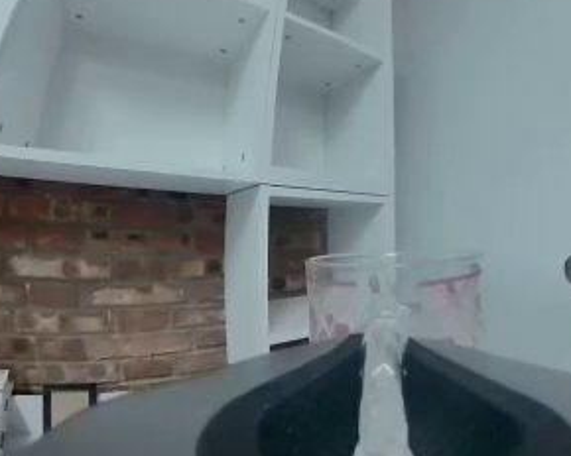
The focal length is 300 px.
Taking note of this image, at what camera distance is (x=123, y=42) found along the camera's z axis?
595 mm

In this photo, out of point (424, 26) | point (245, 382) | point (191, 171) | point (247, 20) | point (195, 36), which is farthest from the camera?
point (424, 26)

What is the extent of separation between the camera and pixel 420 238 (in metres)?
0.94

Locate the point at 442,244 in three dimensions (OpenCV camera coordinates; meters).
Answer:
(0.492, 0.064, 0.860)

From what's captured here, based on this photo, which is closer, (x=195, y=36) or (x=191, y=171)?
(x=191, y=171)

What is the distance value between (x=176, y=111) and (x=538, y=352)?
110.0 centimetres

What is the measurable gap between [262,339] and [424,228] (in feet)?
2.23

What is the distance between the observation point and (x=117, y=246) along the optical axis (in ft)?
2.24

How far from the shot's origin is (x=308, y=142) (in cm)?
79.9

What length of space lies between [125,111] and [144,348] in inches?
20.97

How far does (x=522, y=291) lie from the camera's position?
0.63 metres

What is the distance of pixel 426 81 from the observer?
35.19 inches

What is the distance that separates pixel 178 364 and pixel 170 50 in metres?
0.74

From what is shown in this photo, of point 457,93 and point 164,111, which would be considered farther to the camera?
point 457,93

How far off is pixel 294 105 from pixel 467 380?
0.80 m

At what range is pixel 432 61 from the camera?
0.87 metres

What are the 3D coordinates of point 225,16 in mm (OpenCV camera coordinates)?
(-140, -401, 512)

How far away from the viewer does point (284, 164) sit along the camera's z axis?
0.77m

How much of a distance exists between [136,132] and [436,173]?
0.85 metres

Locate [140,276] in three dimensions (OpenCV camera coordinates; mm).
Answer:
(-338, 114, 707)

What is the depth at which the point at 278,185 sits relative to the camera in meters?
0.51

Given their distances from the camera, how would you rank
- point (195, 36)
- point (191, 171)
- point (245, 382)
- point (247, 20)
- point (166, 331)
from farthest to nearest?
point (166, 331), point (195, 36), point (247, 20), point (191, 171), point (245, 382)

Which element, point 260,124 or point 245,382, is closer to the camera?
point 245,382
